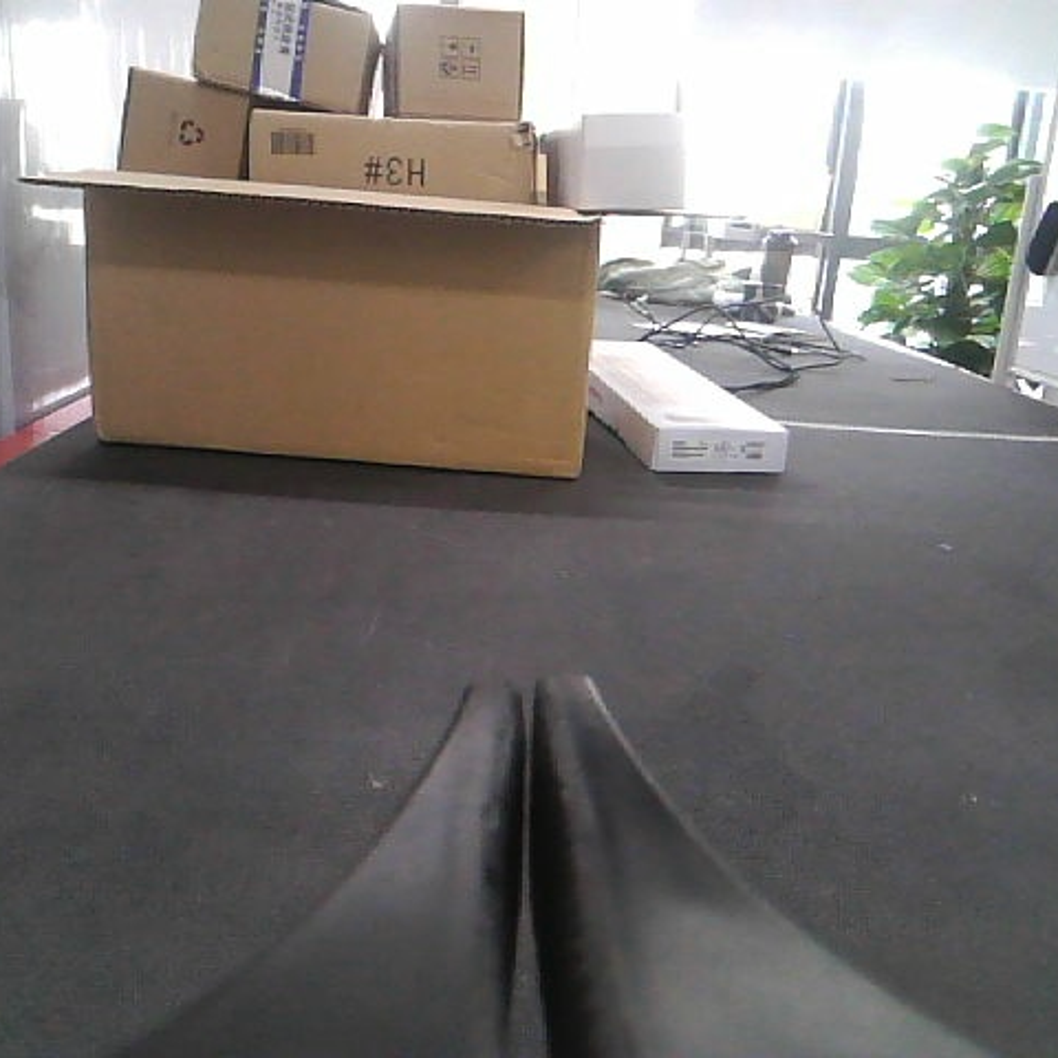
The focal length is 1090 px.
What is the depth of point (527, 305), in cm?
95.3
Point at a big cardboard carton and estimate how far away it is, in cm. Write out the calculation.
Pixel: (344, 331)
Edge pixels: (90, 304), (588, 345)
Apparent size = sqrt((588 - 90)^2 + (345 - 304)^2) = 500 px
Real size: about 43.7 cm
Distance from the camera = focal length * real size / apparent size = 1090 * 43.7 / 500 = 95.3 cm
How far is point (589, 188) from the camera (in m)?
0.87
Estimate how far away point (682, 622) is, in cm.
68.8
